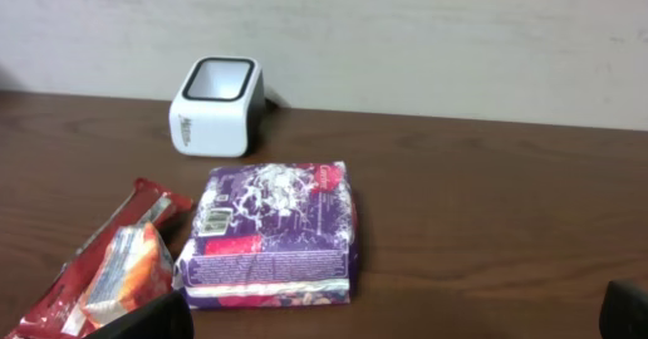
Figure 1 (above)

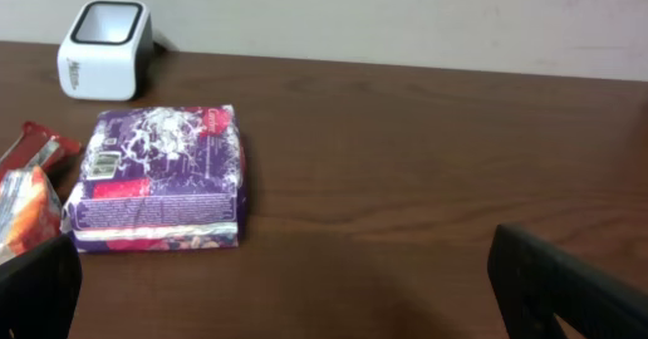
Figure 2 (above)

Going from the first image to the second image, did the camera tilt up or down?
down
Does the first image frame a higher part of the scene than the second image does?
yes
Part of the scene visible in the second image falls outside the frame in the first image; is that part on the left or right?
right
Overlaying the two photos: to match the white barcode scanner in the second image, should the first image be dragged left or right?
left
